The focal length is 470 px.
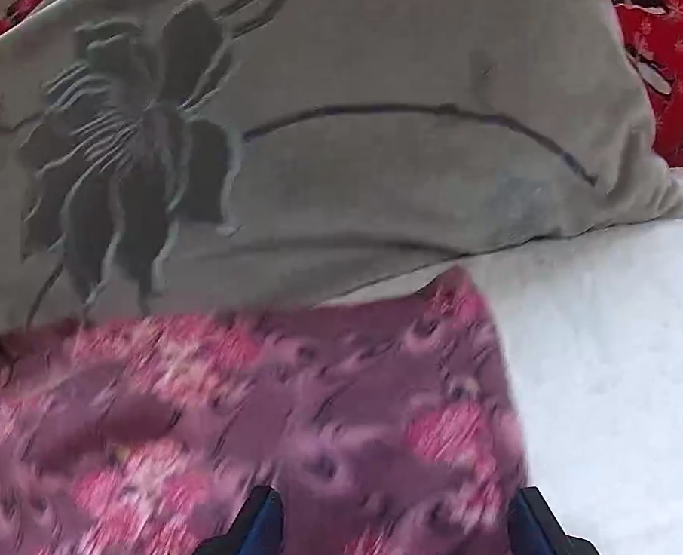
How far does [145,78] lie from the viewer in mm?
201

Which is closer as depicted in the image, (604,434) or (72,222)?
(604,434)

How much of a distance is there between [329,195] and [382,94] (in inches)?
2.02

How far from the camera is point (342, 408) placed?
0.539 ft

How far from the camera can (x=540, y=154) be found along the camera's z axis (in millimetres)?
196

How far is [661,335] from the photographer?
0.549 feet

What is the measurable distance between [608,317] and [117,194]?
24.4 centimetres

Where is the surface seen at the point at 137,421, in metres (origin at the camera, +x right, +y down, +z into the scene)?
(-0.094, 0.061, 0.190)

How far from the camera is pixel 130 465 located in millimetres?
175

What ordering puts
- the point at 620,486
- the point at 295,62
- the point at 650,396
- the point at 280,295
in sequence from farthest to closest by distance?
the point at 280,295
the point at 295,62
the point at 650,396
the point at 620,486

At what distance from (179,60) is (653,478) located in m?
0.26

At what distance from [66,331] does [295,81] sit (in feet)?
0.60

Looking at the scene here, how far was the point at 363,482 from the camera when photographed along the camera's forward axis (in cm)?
13.9

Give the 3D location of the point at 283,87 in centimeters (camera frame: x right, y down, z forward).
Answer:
(-2.7, -8.6, 19.5)

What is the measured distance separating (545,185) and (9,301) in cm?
31.0

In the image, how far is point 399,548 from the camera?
121 millimetres

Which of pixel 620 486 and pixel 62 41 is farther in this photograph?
pixel 62 41

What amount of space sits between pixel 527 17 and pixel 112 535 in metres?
0.28

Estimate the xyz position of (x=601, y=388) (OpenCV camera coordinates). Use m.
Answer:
(0.102, 0.041, 0.159)

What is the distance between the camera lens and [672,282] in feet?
0.61

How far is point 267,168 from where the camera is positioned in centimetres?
20.7

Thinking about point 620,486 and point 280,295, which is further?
point 280,295

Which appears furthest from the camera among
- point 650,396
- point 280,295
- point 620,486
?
point 280,295
